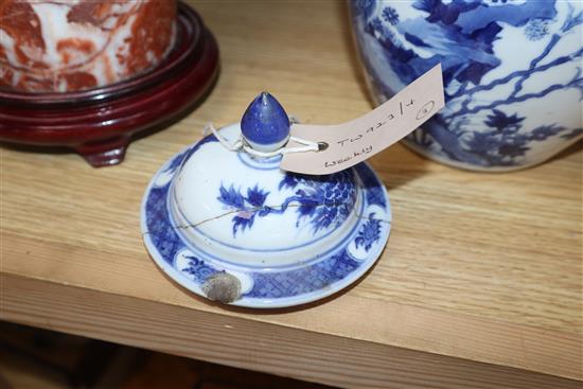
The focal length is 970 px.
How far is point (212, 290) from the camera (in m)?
0.395
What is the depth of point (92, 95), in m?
0.460
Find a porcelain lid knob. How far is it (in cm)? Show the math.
Location: (265, 124)
Endpoints: (262, 92), (268, 151)
Apparent span = √((268 - 262)² + (151 - 92)²) = 59 px
Real span ≈ 2.4 cm
Depth = focal length · real span / apparent span = 970 · 2.4 / 59 = 39.5 cm
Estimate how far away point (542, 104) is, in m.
0.419
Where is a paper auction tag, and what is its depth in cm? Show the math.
Location: (367, 128)
Endpoints: (284, 169), (441, 90)
Apparent span = √((441 - 284)² + (169 - 90)²) = 176 px
Real span ≈ 7.1 cm
Depth = focal length · real span / apparent span = 970 · 7.1 / 176 = 39.1 cm
